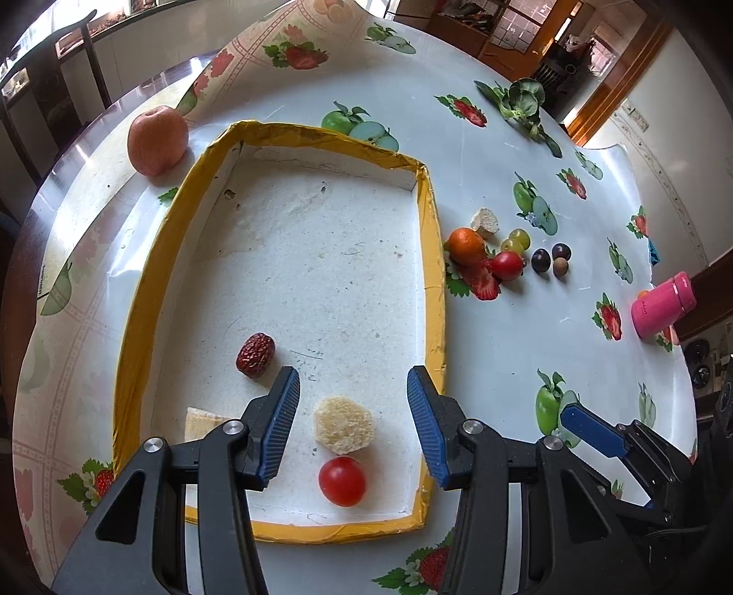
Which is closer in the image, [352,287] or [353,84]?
[352,287]

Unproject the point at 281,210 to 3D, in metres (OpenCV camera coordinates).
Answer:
(-0.060, -0.076, 0.226)

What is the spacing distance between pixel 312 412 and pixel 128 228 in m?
0.23

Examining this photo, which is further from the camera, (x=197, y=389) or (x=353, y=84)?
(x=353, y=84)

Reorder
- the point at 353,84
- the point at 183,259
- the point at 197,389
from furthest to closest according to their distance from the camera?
1. the point at 353,84
2. the point at 183,259
3. the point at 197,389

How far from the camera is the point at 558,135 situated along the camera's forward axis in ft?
1.35

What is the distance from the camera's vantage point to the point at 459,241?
22.9cm

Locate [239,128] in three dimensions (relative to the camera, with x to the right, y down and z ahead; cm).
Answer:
(-10.0, -15.2, 20.1)

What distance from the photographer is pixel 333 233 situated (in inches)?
9.01

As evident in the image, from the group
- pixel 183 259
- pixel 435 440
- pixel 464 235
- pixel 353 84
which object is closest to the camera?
pixel 435 440

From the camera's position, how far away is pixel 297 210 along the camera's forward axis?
0.23 m

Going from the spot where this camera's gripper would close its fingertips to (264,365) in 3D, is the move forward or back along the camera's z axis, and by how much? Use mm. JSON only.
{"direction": "forward", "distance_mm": 34}

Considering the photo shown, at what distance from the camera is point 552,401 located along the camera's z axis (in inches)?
8.21

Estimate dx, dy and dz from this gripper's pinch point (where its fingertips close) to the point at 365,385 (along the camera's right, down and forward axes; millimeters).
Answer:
(9, 23, 56)

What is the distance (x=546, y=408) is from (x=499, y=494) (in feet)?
0.72

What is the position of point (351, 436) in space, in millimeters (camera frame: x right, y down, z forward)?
(-1, 74, 141)

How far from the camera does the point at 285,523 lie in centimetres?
12.0

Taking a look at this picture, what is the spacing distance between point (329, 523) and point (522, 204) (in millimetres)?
392

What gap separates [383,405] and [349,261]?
112mm

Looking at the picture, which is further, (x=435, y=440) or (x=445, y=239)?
(x=445, y=239)

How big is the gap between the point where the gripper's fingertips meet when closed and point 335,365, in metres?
0.06

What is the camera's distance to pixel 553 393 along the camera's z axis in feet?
0.70

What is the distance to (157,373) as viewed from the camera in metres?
0.15

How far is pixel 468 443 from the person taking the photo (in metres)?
0.07

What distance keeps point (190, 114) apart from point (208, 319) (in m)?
0.26

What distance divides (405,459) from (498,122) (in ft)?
1.57

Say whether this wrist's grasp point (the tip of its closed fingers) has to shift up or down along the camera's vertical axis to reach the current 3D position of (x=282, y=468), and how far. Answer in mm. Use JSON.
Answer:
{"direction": "down", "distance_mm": 73}
